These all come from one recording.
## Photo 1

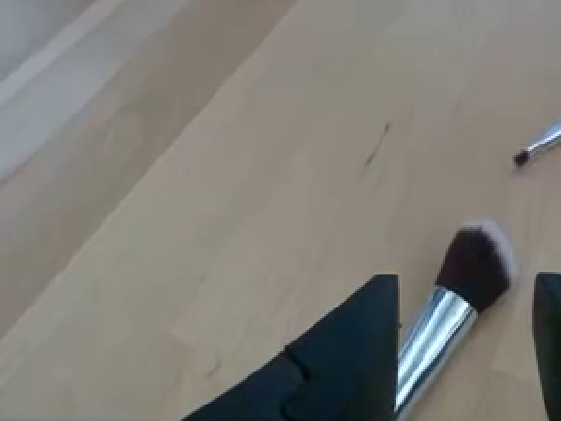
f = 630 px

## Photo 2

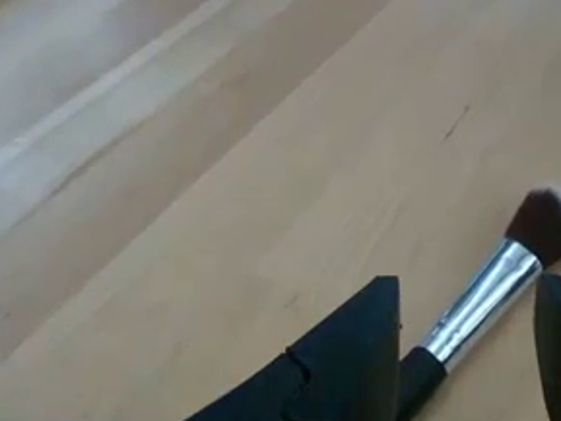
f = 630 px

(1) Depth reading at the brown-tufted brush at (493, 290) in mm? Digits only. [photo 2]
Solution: 173
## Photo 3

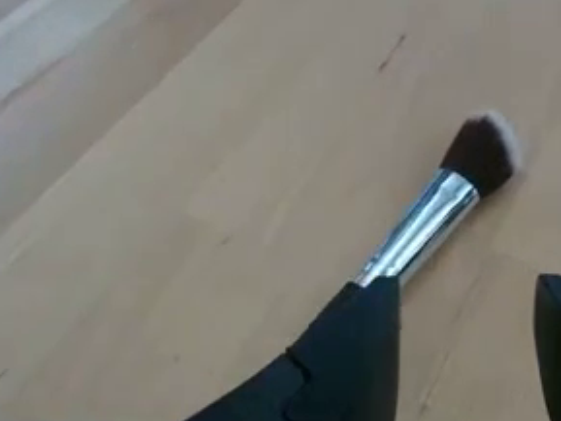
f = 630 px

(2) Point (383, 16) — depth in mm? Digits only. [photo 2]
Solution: 298
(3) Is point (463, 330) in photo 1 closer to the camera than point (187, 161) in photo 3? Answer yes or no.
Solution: yes
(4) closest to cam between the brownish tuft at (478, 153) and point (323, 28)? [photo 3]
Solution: brownish tuft at (478, 153)
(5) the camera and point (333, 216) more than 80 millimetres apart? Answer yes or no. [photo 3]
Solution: yes
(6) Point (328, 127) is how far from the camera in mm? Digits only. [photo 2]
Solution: 251
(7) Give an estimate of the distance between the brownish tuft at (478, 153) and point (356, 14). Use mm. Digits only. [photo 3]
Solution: 95
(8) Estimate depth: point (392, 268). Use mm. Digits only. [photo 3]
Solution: 165
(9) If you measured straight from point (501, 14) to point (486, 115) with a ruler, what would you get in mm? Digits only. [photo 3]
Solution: 67
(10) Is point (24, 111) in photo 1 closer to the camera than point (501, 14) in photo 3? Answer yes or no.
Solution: no
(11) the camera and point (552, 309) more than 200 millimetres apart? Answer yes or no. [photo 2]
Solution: no
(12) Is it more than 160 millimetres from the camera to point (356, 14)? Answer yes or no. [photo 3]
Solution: yes
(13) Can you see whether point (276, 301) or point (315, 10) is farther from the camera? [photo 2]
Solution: point (315, 10)
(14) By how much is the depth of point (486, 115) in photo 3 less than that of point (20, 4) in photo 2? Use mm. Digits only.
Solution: 200
